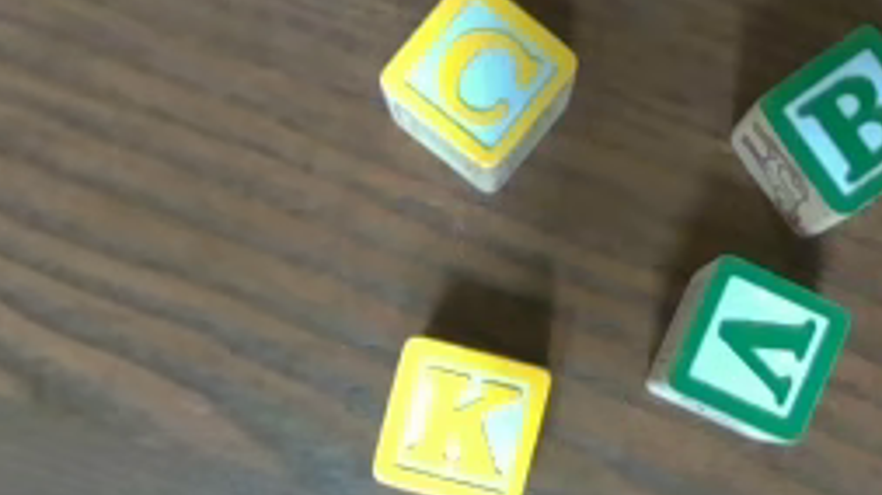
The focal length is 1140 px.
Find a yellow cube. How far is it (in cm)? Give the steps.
Location: (468, 402)
Opposite edges: (387, 406), (535, 446)
Apparent size = √((535 - 387)² + (446 - 406)²) = 153 px
Physical size ≈ 3.0 cm
Distance from the camera = focal length · physical size / apparent size = 1140 · 3.0 / 153 = 22.4 cm
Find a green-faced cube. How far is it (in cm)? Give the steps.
Location: (754, 339)
Opposite edges: (677, 318), (824, 382)
Apparent size = √((824 - 677)² + (382 - 318)²) = 160 px
Physical size ≈ 3.3 cm
Distance from the camera = focal length · physical size / apparent size = 1140 · 3.3 / 160 = 23.5 cm
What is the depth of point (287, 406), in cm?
25.3
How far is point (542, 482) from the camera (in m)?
0.257
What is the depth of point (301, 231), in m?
0.254
